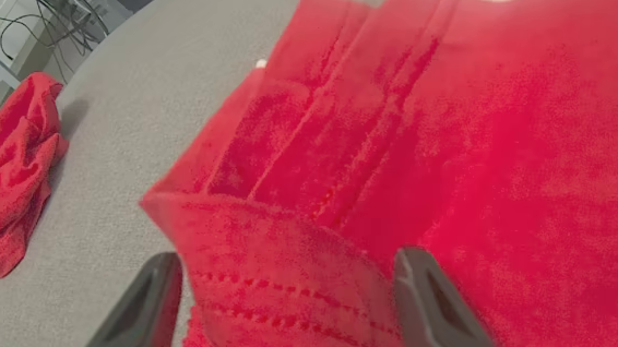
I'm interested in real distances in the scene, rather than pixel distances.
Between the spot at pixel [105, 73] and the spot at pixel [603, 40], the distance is 407 mm.
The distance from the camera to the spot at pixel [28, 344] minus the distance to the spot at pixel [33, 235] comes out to -74 mm.
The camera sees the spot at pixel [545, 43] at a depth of 123 mm.
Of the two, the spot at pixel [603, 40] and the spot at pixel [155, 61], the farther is the spot at pixel [155, 61].
